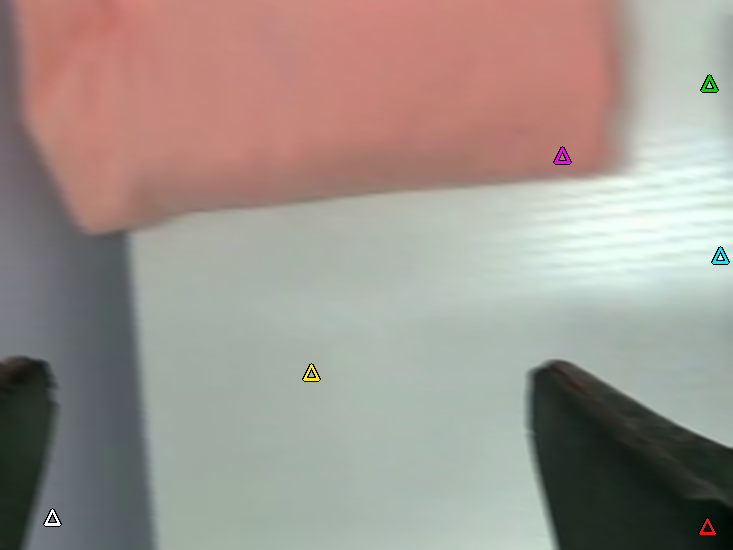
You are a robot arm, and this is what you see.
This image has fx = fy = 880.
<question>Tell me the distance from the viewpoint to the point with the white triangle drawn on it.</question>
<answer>14.8 inches</answer>
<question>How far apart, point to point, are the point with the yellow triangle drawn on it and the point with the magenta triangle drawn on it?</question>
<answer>5.1 inches</answer>
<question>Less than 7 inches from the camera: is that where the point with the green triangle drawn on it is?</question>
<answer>no</answer>
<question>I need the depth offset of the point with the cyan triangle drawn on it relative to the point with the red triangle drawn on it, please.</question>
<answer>7.4 inches</answer>
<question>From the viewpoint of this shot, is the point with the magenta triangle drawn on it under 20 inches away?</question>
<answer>yes</answer>
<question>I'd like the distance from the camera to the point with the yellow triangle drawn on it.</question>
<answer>13.3 inches</answer>
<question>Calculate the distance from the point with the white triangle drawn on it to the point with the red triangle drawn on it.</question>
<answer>13.7 inches</answer>
